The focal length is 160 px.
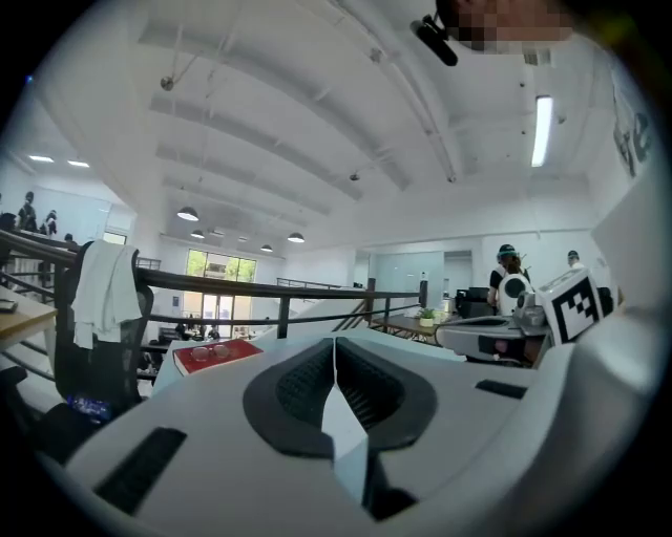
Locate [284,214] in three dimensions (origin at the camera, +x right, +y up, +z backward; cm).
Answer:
(-194.4, 191.0, -573.8)

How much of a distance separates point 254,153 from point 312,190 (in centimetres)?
193.3

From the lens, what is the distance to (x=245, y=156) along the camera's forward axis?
301.3 cm

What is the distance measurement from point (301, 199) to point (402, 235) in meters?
3.292

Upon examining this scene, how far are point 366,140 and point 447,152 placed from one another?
1.532m

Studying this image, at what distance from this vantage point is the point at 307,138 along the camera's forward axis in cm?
263.2

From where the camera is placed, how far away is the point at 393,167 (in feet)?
10.423

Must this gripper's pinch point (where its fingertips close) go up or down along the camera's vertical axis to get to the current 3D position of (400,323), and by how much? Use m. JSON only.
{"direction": "down", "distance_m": 0.573}

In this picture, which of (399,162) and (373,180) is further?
(373,180)

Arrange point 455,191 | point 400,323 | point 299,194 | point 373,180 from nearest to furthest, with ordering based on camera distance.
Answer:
point 400,323 → point 455,191 → point 373,180 → point 299,194

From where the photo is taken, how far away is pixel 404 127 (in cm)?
207.5

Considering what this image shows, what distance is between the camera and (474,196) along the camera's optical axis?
2.594 metres

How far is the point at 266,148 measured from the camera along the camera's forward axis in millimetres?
2673

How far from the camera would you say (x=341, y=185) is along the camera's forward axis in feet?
13.457

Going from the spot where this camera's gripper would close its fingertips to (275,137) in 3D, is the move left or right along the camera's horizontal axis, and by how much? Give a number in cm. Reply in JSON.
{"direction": "left", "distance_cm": 120.0}

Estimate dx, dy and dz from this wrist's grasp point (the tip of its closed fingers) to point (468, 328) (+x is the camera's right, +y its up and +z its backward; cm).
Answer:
(14.2, -1.9, -2.9)

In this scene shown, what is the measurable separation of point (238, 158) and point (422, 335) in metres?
4.794

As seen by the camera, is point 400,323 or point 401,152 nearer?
point 400,323

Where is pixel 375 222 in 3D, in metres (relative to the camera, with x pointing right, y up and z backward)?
(1.167, 1.204, -4.416)

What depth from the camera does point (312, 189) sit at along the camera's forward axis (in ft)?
14.576

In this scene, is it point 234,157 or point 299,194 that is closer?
point 234,157

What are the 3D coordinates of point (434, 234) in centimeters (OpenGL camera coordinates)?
(227.2, 68.8, -324.9)

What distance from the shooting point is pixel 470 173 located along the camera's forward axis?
8.400 feet

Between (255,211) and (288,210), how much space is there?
1147mm

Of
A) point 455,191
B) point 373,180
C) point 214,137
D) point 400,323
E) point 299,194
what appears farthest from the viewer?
point 299,194

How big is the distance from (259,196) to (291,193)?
1.030 m

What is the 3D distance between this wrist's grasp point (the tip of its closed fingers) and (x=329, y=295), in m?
1.168
